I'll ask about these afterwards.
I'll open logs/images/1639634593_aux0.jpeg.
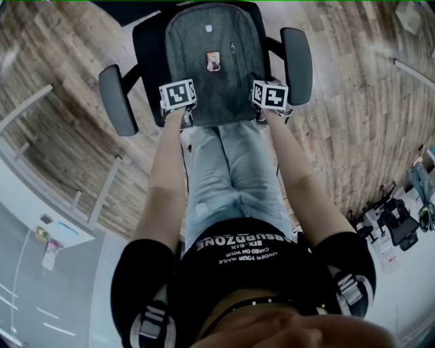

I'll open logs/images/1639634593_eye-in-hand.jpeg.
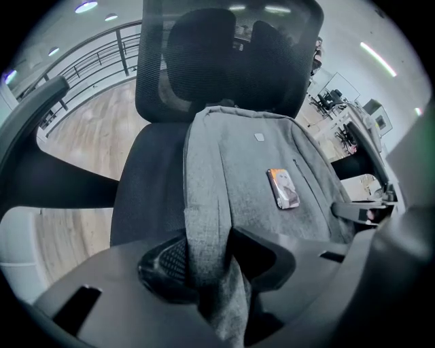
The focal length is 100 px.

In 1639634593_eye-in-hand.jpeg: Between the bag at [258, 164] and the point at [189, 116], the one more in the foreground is the bag at [258, 164].
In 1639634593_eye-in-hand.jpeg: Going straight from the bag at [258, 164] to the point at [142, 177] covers 18.8 centimetres.
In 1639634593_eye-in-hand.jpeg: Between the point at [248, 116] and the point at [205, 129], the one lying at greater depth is the point at [248, 116].
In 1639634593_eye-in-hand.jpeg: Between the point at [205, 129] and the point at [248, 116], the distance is 14.5 centimetres.
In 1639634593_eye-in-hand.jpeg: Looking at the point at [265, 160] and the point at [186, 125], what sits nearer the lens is the point at [265, 160].
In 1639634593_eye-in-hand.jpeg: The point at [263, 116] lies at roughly 23.6 centimetres from the camera.
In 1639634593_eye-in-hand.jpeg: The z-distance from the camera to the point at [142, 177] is 14.6 centimetres.
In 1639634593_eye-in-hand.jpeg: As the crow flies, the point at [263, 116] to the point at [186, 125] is 19.8 centimetres.
